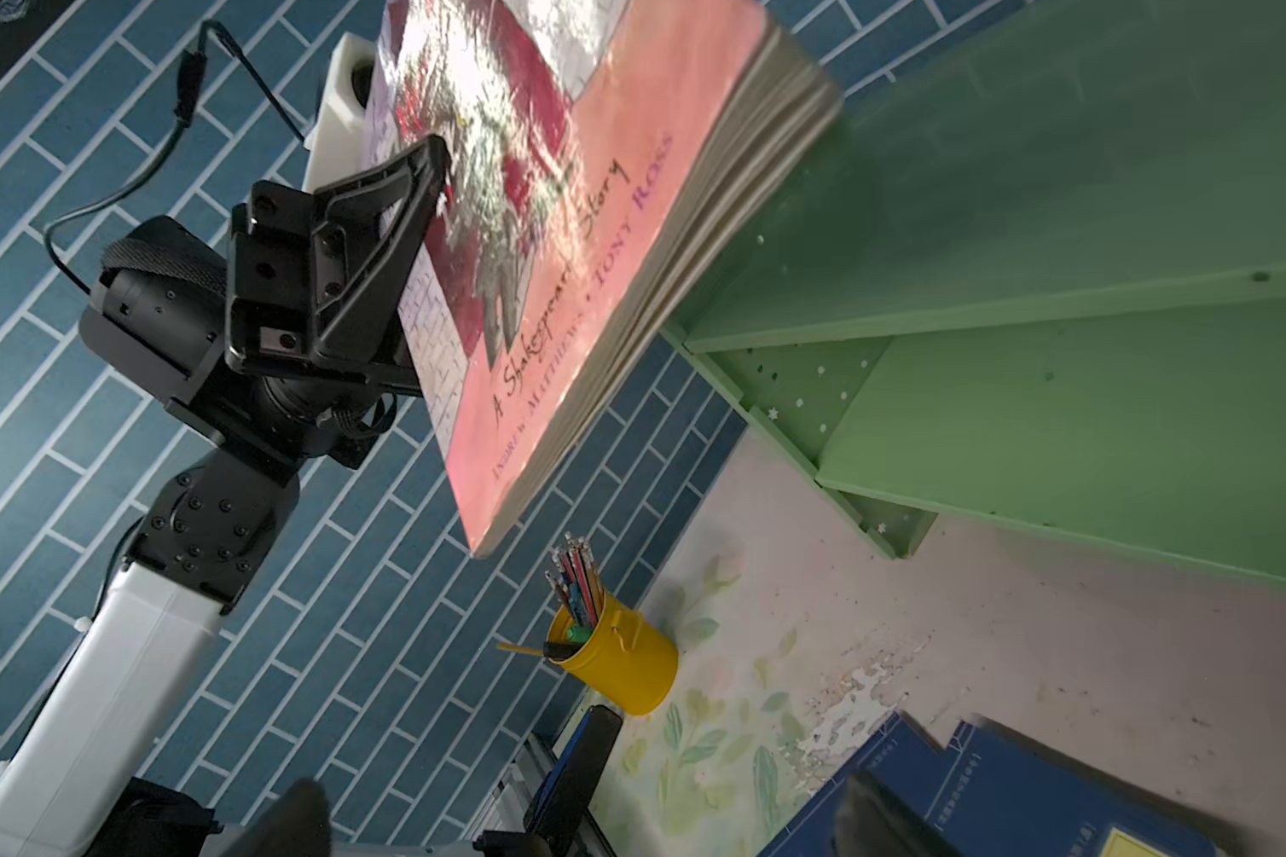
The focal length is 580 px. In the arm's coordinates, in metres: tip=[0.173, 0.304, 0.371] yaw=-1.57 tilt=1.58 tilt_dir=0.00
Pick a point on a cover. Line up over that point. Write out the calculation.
Cover: at (567, 53)
Going straight down, the gripper lands: below the image
Offset right in the image ≈ 0.079 m
Offset up in the image ≈ 0.087 m
Image right, in the arm's axes = (cos(yaw), sin(yaw)) = (cos(-1.57), sin(-1.57)) = (0.001, -1.000)
Image up, in the arm's axes = (-sin(yaw), cos(yaw)) = (1.000, 0.001)
Move = offset right · image right + offset up · image up = 0.079 · (0.001, -1.000) + 0.087 · (1.000, 0.001) = (0.087, -0.079) m
Target = tip + move = (0.173, 0.304) + (0.087, -0.079) = (0.260, 0.225) m
Distance to move = √(0.087² + (-0.079)²) = 0.118 m
Lined up before moving (within 0.02 m)? 0.118 ≥ 0.02, so no
